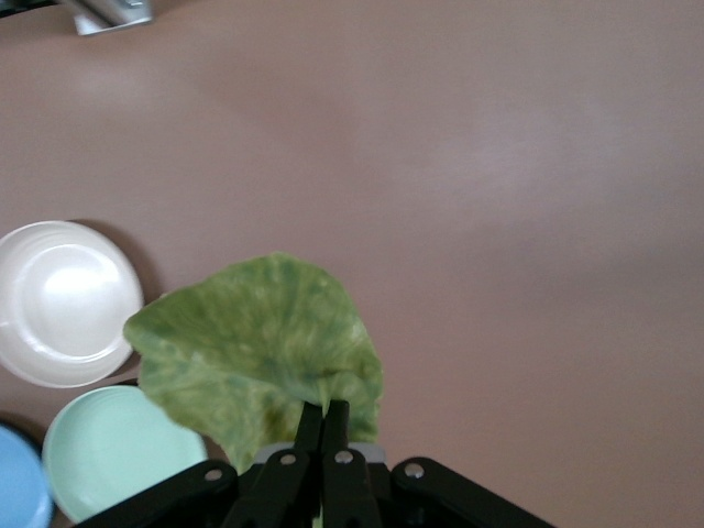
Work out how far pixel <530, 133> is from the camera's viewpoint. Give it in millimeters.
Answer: 473 millimeters.
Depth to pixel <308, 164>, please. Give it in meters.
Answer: 0.485 meters.
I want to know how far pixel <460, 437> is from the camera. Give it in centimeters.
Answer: 51.3 centimeters.
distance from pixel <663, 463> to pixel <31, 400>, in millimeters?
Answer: 777 millimeters.
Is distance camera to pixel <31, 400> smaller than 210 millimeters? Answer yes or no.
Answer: No.
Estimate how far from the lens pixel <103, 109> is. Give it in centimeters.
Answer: 48.5 centimeters.
